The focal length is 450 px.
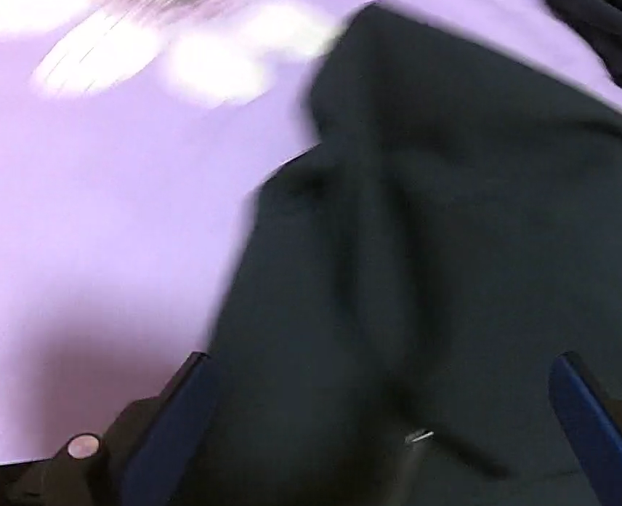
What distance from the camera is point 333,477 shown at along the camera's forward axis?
0.162 m

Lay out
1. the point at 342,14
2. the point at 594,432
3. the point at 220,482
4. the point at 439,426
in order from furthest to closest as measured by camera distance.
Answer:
the point at 342,14
the point at 439,426
the point at 220,482
the point at 594,432

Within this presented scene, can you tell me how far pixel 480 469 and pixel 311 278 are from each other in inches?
4.61

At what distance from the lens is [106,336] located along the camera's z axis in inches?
6.30

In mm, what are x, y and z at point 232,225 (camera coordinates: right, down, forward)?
(-37, -13, 207)

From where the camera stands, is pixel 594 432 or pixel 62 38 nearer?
pixel 594 432

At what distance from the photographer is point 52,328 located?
0.151m

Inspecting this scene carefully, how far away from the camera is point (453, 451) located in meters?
0.179

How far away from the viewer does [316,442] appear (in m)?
0.166

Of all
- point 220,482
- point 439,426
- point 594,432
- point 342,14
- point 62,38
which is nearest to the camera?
point 594,432

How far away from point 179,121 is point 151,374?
0.127 m

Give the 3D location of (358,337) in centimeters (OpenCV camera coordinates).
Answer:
(2.0, 3.7, 19.4)

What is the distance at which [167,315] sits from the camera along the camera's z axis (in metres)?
0.175

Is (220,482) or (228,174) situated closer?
(220,482)

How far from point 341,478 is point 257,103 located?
0.655 ft

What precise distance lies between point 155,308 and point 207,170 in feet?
0.248

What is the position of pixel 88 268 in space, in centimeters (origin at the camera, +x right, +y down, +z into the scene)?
(-9.2, 0.7, 16.8)

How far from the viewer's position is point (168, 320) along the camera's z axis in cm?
17.4

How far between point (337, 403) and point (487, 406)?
64mm

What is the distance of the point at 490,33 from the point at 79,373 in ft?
1.655

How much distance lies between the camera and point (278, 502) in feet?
0.492

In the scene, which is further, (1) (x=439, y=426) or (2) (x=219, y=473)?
(1) (x=439, y=426)

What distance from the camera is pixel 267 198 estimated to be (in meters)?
0.218
